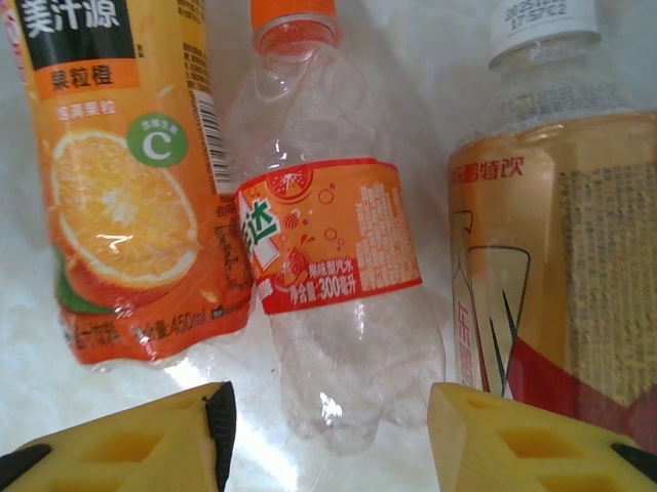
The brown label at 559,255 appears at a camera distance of 108 mm.
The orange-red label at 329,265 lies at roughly 113 mm from the camera.
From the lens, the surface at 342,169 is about 116 mm away.
